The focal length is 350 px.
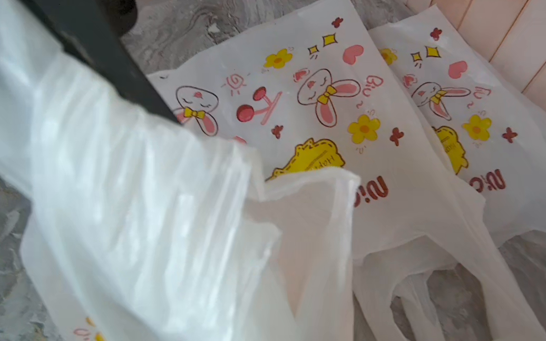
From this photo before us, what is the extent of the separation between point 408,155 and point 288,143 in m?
0.140

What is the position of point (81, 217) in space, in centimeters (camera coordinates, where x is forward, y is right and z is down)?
(6.9, -3.5, 0.8)

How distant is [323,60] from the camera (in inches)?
18.09

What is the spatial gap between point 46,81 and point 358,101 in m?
0.380

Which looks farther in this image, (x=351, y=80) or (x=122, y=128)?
(x=351, y=80)

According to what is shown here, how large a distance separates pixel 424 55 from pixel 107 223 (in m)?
0.514

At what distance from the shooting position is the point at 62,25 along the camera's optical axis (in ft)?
0.222

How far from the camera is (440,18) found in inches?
20.02

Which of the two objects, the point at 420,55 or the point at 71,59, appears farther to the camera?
the point at 420,55

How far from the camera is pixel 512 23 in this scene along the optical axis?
445mm

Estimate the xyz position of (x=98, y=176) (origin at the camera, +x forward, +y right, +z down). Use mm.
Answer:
(68, -31, 1)

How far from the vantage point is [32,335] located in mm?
362

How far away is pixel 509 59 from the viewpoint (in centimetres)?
46.7

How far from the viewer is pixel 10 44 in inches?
2.64

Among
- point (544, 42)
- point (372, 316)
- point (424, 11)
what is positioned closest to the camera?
point (372, 316)

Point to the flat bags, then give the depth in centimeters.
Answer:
[316,100], 43.7 centimeters

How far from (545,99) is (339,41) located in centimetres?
29.1

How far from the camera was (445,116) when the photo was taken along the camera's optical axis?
0.423 meters
